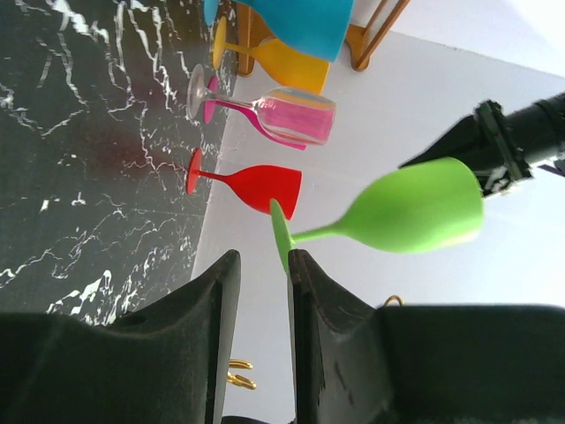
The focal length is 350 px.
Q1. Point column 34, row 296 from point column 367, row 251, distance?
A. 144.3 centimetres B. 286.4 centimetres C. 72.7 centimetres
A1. C. 72.7 centimetres

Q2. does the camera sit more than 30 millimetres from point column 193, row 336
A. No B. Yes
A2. B. Yes

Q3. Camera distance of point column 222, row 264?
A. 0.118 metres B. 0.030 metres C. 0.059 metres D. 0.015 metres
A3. A. 0.118 metres

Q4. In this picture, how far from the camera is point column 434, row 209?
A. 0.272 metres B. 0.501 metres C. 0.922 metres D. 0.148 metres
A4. A. 0.272 metres

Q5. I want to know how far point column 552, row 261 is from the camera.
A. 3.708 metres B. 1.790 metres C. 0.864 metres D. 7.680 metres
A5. C. 0.864 metres

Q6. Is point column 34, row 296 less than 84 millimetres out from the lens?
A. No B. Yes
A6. A. No

